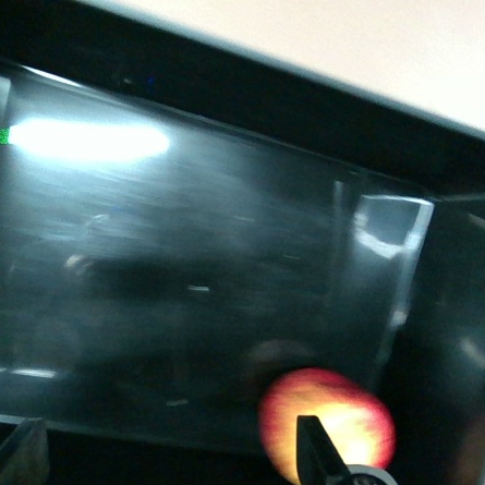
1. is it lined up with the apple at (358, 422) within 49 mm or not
no
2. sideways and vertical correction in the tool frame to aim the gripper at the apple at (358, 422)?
right 0.10 m and down 0.04 m
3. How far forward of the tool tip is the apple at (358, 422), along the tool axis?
0.08 m
